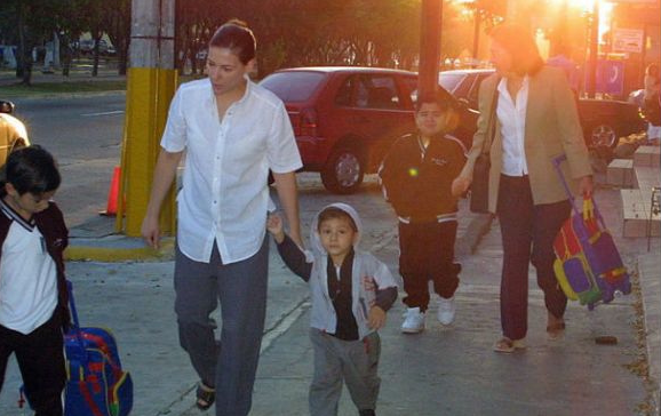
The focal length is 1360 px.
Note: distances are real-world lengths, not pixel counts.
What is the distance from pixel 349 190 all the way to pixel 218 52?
452 inches

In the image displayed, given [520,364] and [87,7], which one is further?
[87,7]

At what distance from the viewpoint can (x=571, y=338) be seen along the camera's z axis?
815 centimetres

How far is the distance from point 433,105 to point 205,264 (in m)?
2.72

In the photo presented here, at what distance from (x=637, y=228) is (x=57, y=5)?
149 ft

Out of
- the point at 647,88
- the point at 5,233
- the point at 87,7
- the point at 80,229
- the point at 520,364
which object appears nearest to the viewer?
the point at 5,233

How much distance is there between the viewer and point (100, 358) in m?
5.65

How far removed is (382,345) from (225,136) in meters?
2.49

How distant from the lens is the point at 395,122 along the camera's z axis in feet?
57.5

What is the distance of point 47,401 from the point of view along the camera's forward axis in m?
5.34

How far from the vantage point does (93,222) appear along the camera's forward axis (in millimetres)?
13352

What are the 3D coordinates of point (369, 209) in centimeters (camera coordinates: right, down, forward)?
(45, 2, 1556)

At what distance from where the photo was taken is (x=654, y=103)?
753 inches

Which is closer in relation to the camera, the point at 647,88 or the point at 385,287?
the point at 385,287

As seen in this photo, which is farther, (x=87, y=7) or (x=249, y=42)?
(x=87, y=7)

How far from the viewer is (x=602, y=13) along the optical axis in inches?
2095

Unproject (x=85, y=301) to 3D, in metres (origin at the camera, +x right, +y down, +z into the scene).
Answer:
(-1.64, 0.62, 9.05)

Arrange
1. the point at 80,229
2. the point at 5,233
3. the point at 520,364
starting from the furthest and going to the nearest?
the point at 80,229 → the point at 520,364 → the point at 5,233

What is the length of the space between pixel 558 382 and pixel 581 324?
5.52 feet

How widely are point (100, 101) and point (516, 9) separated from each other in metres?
26.5

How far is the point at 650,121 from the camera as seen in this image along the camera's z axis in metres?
20.6

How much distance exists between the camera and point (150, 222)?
5.84 m

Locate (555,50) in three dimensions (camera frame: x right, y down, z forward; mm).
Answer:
(4930, -3450, 30140)
